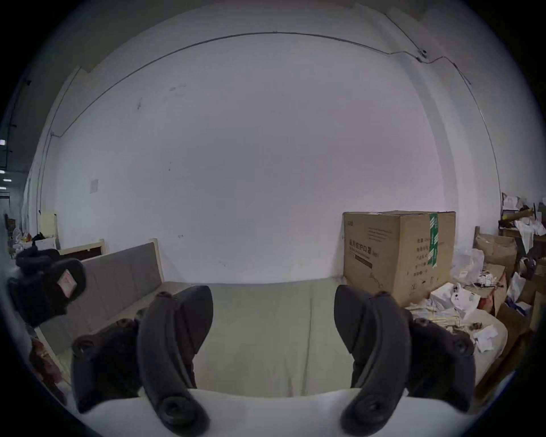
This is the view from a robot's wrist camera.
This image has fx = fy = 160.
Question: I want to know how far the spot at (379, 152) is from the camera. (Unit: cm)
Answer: 110.7 centimeters.

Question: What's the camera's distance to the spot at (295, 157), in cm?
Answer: 111.4 centimeters.

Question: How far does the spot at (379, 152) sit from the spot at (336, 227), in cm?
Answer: 76.4 centimeters.

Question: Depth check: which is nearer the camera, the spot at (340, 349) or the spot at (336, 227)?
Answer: The spot at (340, 349).

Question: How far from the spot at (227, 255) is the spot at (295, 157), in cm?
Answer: 87.1 centimeters.

